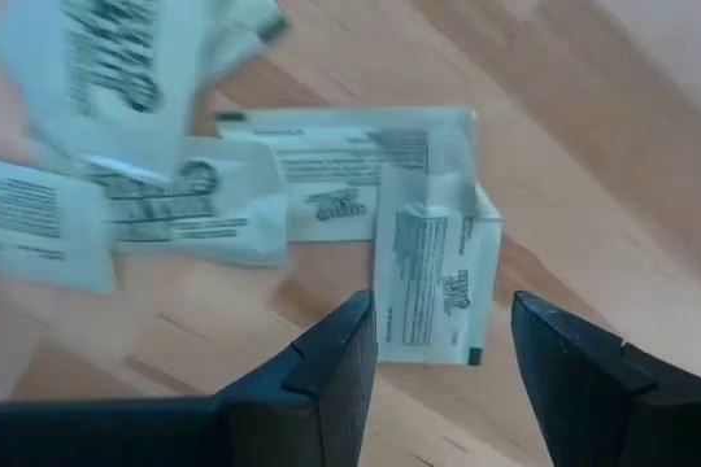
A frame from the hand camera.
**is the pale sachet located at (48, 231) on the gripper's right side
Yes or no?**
No

